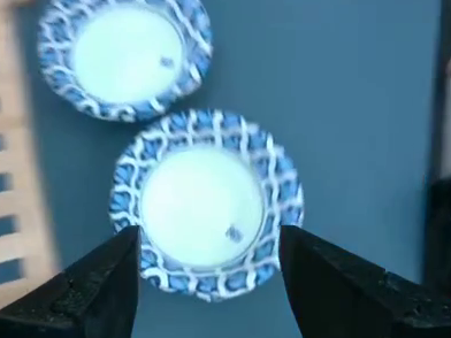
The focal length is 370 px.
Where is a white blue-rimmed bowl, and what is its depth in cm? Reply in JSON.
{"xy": [125, 30], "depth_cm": 43.6}
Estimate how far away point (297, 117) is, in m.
0.45
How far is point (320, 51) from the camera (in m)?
0.47
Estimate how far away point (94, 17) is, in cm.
42.6
